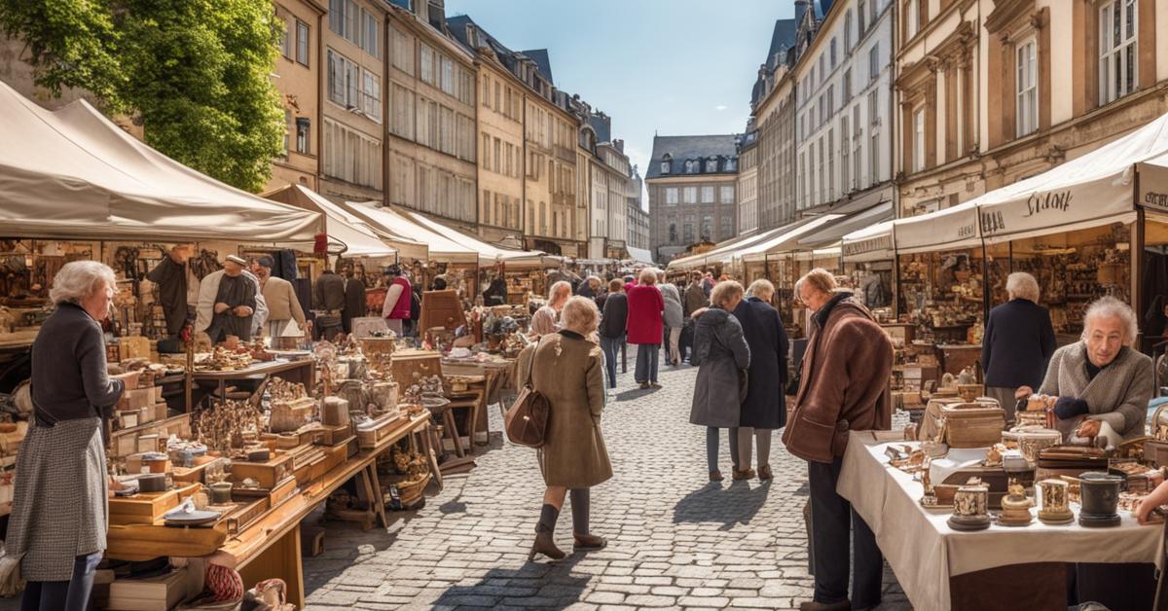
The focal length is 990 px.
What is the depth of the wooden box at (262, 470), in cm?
580.1
